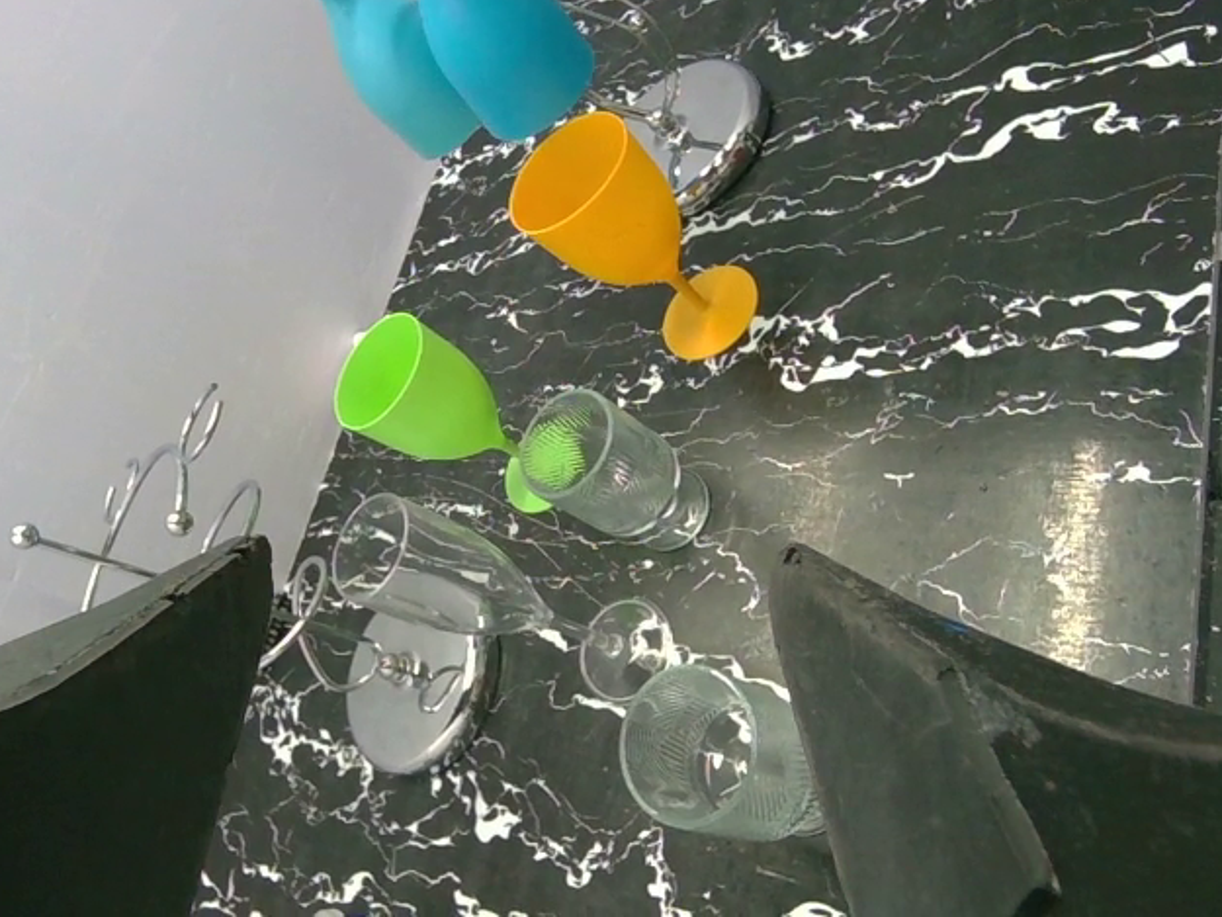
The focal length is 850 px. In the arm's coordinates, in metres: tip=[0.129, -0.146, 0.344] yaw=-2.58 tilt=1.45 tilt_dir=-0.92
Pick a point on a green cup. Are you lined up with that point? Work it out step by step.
Green cup: at (409, 397)
Spot straight below the gripper: (998, 797)
Error right in the image ≈ -0.234 m
Error up in the image ≈ 0.233 m
Image right, in the arm's axes = (cos(yaw), sin(yaw)) = (cos(-2.58), sin(-2.58)) = (-0.846, -0.533)
Image up, in the arm's axes = (-sin(yaw), cos(yaw)) = (0.533, -0.846)
Move = error right × image right + error up × image up = -0.234 × (-0.846, -0.533) + 0.233 × (0.533, -0.846) = (0.322, -0.072) m
Target = tip + move = (0.129, -0.146) + (0.322, -0.072) = (0.451, -0.218) m
Distance to move = √(0.322² + (-0.072)²) = 0.330 m
Lined up (within 0.02 m)? 0.330 ≥ 0.02, so no
